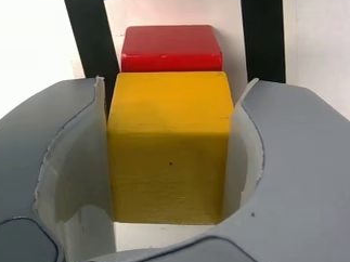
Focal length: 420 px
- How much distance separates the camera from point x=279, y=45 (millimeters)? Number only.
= 211
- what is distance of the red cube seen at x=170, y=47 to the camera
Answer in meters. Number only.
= 0.175
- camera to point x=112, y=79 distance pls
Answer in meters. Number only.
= 0.214
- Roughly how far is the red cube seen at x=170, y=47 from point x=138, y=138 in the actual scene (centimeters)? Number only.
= 6.4
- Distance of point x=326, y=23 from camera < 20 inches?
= yes
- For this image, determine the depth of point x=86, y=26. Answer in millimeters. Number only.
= 199
